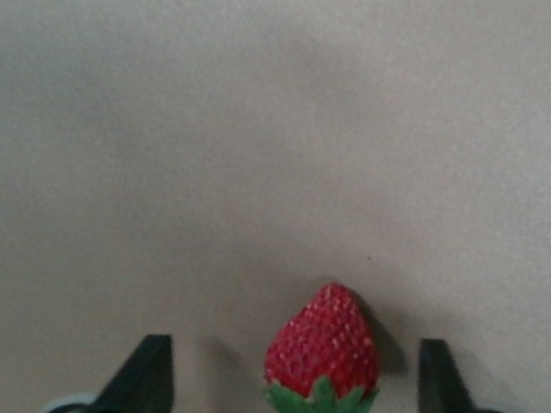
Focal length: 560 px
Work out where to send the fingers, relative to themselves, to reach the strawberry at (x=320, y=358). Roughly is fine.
1 cm to the right; 2 cm up; 2 cm back
